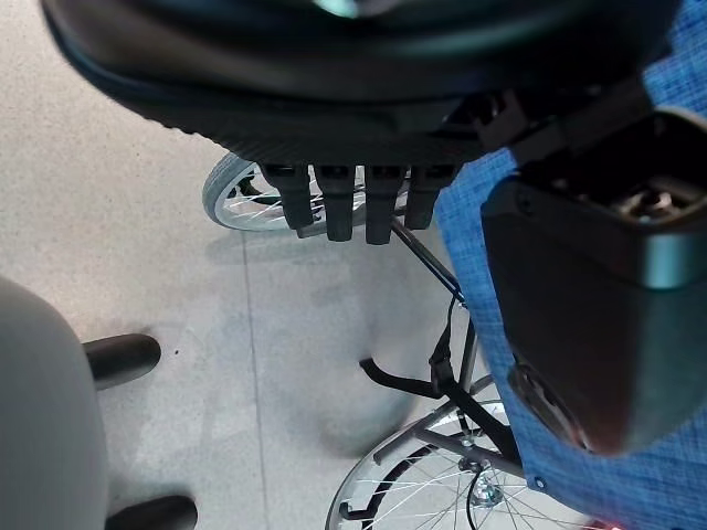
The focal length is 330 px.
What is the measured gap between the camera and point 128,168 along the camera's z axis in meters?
0.53

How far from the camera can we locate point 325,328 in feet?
2.23

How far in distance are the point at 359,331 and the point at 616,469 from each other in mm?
478

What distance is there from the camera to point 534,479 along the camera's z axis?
417 mm

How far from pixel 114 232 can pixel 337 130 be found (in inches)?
23.62

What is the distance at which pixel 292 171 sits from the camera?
4.51 inches

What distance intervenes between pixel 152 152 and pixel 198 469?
531 mm

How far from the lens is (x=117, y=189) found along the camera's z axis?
0.52 meters

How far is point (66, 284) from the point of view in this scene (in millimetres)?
496

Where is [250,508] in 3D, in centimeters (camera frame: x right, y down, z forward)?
(-21.7, 42.3, 61.5)

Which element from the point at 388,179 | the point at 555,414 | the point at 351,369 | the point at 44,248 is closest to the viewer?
the point at 555,414

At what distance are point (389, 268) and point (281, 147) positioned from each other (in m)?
0.68

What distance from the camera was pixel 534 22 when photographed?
42 millimetres

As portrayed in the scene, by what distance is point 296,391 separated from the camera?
0.65 metres

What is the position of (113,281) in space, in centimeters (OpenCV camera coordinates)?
(-39.1, 0.7, 51.6)

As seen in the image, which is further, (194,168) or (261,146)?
(194,168)

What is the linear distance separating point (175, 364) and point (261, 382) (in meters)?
0.15

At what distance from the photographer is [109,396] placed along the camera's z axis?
1.713 ft

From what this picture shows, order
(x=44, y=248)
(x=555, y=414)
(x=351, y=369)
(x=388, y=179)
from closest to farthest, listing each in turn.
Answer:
1. (x=555, y=414)
2. (x=388, y=179)
3. (x=44, y=248)
4. (x=351, y=369)

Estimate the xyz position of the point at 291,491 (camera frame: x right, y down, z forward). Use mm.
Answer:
(-150, 416, 650)

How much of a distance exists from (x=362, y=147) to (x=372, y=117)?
15 millimetres
